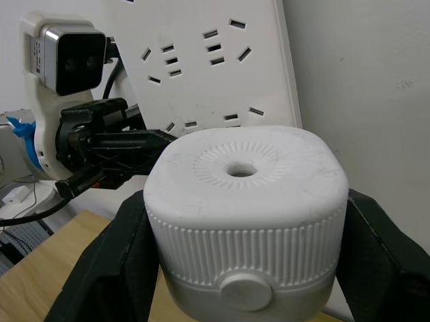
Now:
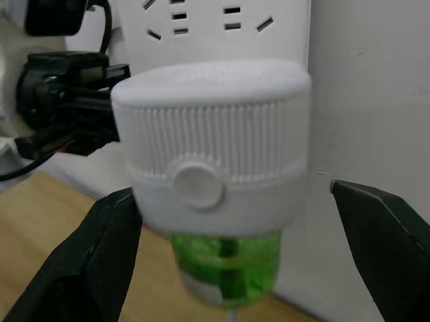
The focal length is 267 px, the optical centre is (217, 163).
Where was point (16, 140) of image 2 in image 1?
[56, 183]
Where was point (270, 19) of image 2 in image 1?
[248, 49]
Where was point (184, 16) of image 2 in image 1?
[176, 60]
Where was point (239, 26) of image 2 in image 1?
[223, 60]
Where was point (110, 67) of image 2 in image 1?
[128, 108]
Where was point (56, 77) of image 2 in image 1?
[84, 126]
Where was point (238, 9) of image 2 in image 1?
[219, 46]
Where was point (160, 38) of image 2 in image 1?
[159, 82]
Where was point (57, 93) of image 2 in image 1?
[85, 139]
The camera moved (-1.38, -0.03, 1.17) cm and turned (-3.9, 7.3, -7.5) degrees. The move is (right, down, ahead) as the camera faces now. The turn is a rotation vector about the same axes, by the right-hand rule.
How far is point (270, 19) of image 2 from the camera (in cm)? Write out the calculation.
Same point in image 1: (248, 49)
Lens distortion: small
Without the rotation = (248, 49) rotated by (3.9, -7.3, 7.5) degrees = (230, 31)
Parallax in x = 230 − 270 = -40 px
Pixels from centre = 230 − 217 = 13 px
Depth = (focal length × move right − pixels from centre × move ahead) / parallax = (267 × (-1.38) − 13 × 1.17) / (-40) = (-368.46 − 15.21) / (-40) = -383.67 / (-40) = 9.6 cm
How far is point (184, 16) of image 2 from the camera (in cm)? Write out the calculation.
Same point in image 1: (176, 60)
Lens distortion: small
Without the rotation = (176, 60) rotated by (3.9, -7.3, 7.5) degrees = (155, 28)
Parallax in x = 155 − 184 = -29 px
Pixels from centre = 155 − 217 = -62 px
Depth = (focal length × move right − pixels from centre × move ahead) / parallax = (267 × (-1.38) − (-62) × 1.17) / (-29) = (-368.46 − (-72.54)) / (-29) = -295.92 / (-29) = 10.2 cm
